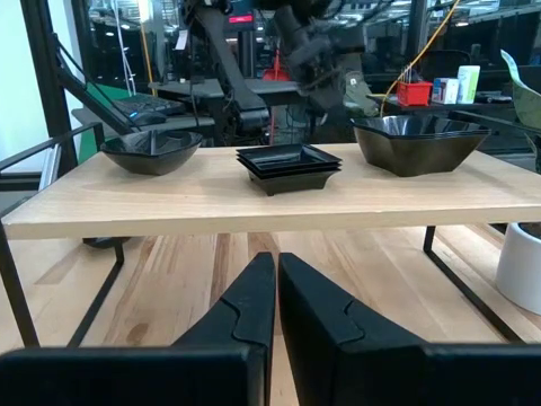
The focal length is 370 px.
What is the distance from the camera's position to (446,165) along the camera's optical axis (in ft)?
1.028

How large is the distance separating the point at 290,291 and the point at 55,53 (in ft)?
2.465

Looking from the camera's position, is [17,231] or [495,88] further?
[495,88]

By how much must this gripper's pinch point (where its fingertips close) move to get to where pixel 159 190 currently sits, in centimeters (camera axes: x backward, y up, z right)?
(-17.0, 2.9, -8.8)

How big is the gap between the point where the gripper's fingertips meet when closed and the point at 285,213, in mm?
128

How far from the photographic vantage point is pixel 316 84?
1.851ft

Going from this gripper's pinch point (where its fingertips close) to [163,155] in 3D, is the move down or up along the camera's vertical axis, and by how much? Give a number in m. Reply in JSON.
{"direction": "up", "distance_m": 0.059}

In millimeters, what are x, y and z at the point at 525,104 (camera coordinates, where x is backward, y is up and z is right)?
(-363, 93, 239)

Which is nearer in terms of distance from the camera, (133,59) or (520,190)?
(520,190)

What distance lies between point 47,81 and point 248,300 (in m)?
0.746

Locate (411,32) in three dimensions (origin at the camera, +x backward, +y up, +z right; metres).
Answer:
(-3.227, 1.463, 1.201)

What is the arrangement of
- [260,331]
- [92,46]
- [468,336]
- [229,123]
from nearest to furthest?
[260,331] < [468,336] < [229,123] < [92,46]

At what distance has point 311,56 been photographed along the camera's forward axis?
0.551 meters

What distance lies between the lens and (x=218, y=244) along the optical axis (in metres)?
0.517

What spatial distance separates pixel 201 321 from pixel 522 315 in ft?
1.354

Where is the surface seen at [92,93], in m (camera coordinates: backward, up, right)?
(-0.721, 0.226, -0.366)

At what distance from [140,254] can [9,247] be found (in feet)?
0.904

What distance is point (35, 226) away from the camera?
225mm

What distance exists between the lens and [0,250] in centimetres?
21.2

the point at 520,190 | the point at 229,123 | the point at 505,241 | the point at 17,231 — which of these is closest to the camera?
the point at 17,231

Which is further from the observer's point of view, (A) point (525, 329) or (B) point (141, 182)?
(A) point (525, 329)

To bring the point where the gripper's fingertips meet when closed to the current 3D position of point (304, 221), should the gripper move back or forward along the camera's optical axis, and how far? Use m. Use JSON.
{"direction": "forward", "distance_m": 0.129}

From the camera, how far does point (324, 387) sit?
65mm

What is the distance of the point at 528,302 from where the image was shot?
38.0 cm

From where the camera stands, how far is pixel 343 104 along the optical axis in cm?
57.1

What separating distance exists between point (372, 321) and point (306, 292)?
0.054 feet

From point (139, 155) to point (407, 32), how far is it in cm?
350.7
